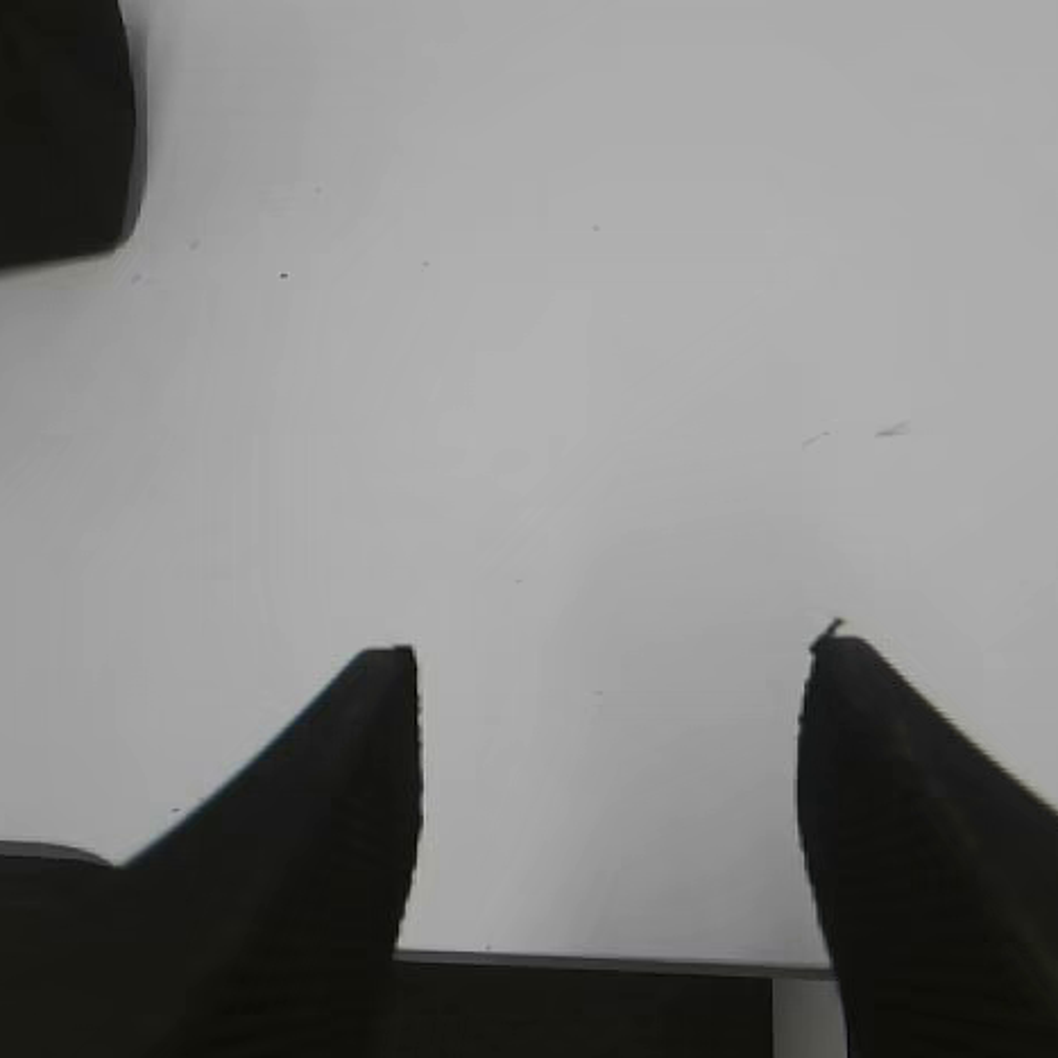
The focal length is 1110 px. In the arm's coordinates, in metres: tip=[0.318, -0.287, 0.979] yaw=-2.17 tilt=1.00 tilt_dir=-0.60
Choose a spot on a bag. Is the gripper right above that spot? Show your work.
Bag: pixel (10, 125)
Going straight down, the gripper lands at: (609, 1012)
Offset right in the image ≈ -0.203 m
Offset up in the image ≈ 0.279 m
Image right, in the arm's axes = (cos(yaw), sin(yaw)) = (cos(-2.17), sin(-2.17)) = (-0.564, -0.826)
Image up, in the arm's axes = (-sin(yaw), cos(yaw)) = (0.826, -0.564)
Move = offset right · image right + offset up · image up = -0.203 · (-0.564, -0.826) + 0.279 · (0.826, -0.564) = (0.345, 0.010) m
Goal = tip + move = (0.318, -0.287) + (0.345, 0.010) = (0.663, -0.277) m
Length of the move = √(0.345² + 0.010²) = 0.345 m
Lined up (within 0.02 m)? 0.345 ≥ 0.02, so no
